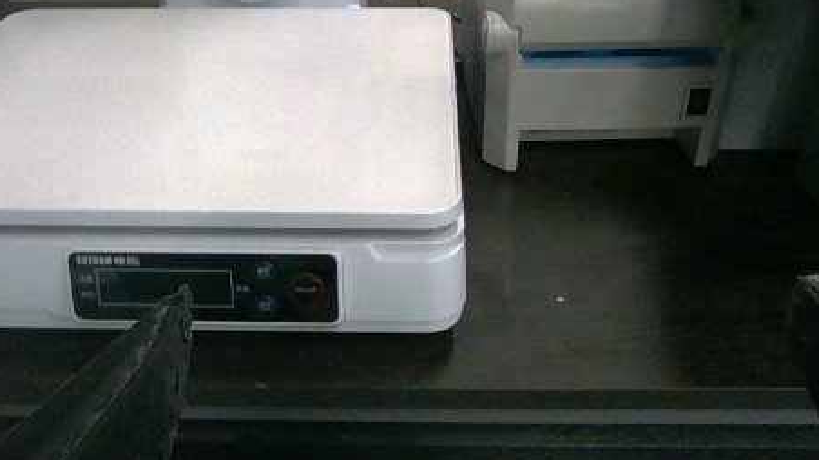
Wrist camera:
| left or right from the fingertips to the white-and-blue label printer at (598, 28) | right |
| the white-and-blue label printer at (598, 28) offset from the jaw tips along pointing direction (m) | 0.39 |
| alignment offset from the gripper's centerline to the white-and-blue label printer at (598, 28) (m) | right by 0.11 and down by 0.11 |
